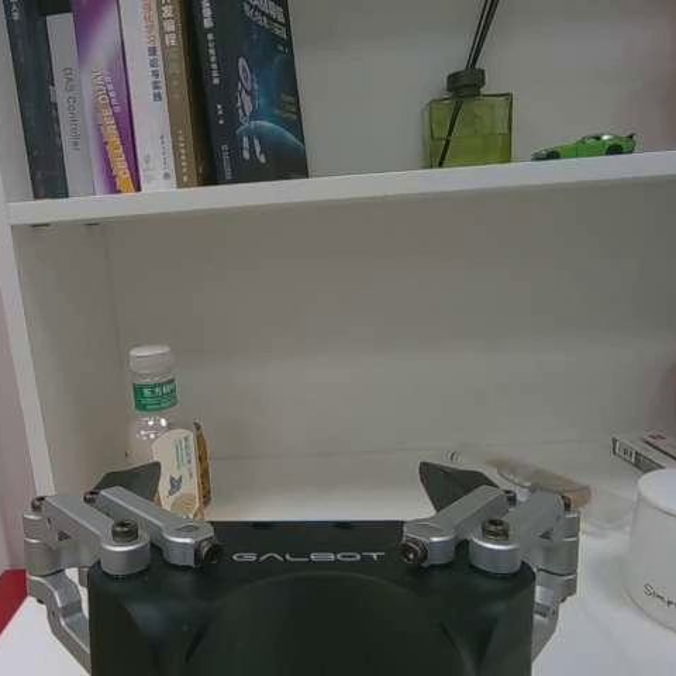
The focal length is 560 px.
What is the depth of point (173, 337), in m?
0.703
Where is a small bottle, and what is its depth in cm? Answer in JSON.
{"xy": [465, 123], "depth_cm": 61.6}
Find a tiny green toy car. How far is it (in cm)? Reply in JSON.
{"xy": [600, 144], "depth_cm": 48.4}
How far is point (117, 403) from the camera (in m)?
0.712
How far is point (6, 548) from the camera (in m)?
0.817
